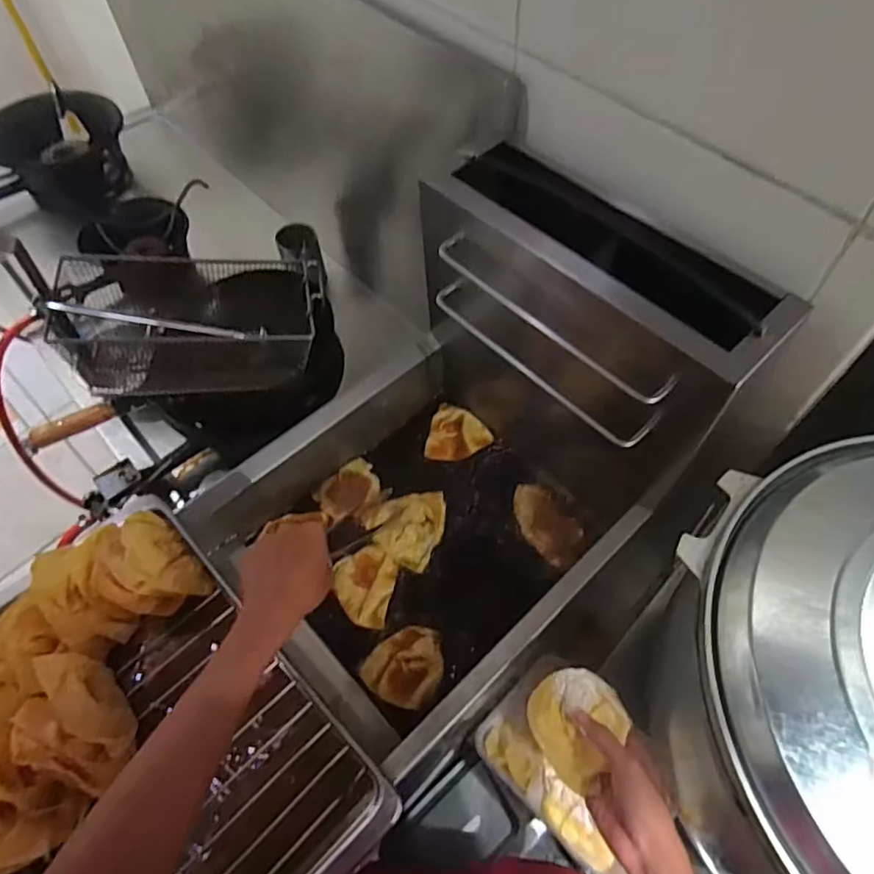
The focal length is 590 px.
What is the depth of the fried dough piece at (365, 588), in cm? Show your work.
Edges: (370, 545), (371, 631)
True span ~ 11.1 cm
Apparent span = sqrt((371 - 370)**2 + (631 - 545)**2) = 86 px
Depth = focal length * true span / apparent span = 590 * 11.1 / 86 = 76.2 cm
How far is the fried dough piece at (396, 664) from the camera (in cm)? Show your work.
Edges: (409, 626), (409, 712)
True span ~ 10.5 cm
Apparent span = 712 - 626 = 86 px
Depth = focal length * true span / apparent span = 590 * 10.5 / 86 = 72.0 cm
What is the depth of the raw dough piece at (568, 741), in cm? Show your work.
Edges: (528, 699), (604, 769)
True span ~ 9.6 cm
Apparent span = sqrt((604 - 528)**2 + (769 - 699)**2) = 103 px
Depth = focal length * true span / apparent span = 590 * 9.6 / 103 = 55.0 cm
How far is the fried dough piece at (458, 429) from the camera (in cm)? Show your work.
Edges: (426, 440), (494, 440)
True span ~ 10.3 cm
Apparent span = 494 - 426 = 68 px
Depth = focal length * true span / apparent span = 590 * 10.3 / 68 = 89.4 cm
